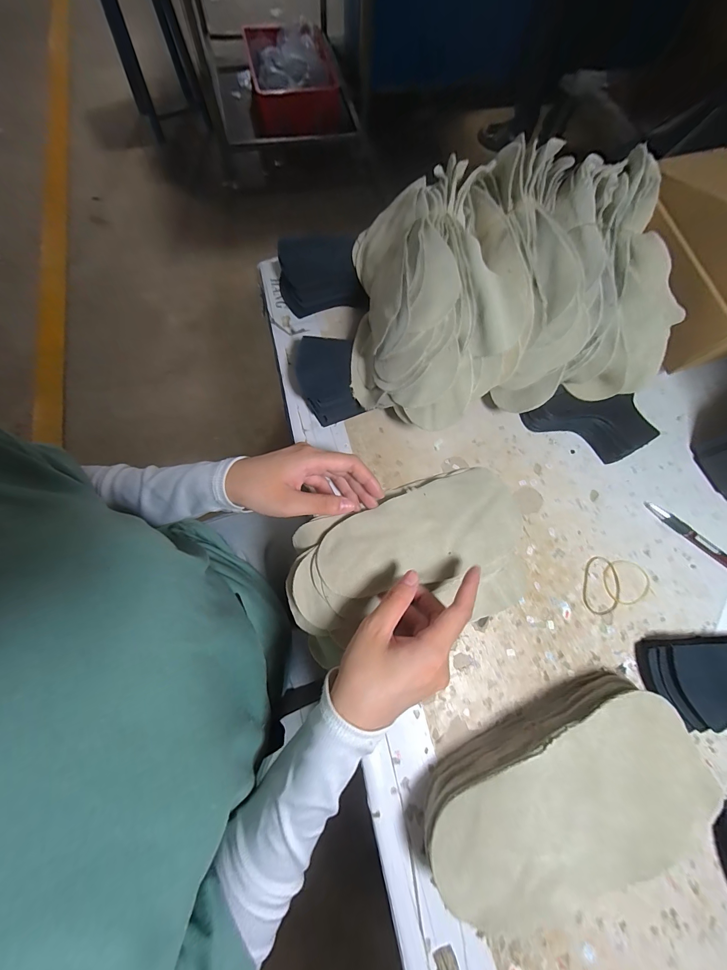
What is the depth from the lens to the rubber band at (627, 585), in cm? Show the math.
Edge pixels: (602, 583), (650, 583)
Actual size parallel to the image plane ≈ 4.7 cm
Size in pixels = 650 − 602 = 48 px
Focal length ≈ 340 px
Distance from the camera = focal length × actual size / size in pixels = 340 × 4.7 / 48 = 33.3 cm
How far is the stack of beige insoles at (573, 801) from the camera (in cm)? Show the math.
Edge pixels: (433, 879), (692, 735)
Actual size parallel to the image plane ≈ 22.5 cm
Size in pixels = √((692 − 433)² + (879 − 735)²) = 296 px
Distance from the camera = focal length × actual size / size in pixels = 340 × 22.5 / 296 = 25.8 cm
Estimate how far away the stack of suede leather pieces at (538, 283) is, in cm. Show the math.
Edge pixels: (353, 267), (671, 267)
Actual size parallel to the image plane ≈ 31.1 cm
Size in pixels = 671 − 353 = 318 px
Distance from the camera = focal length × actual size / size in pixels = 340 × 31.1 / 318 = 33.3 cm
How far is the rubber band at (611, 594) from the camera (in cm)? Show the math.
Edge pixels: (600, 556), (600, 616)
Actual size parallel to the image plane ≈ 5.9 cm
Size in pixels = 616 − 556 = 60 px
Distance from the camera = focal length × actual size / size in pixels = 340 × 5.9 / 60 = 33.4 cm
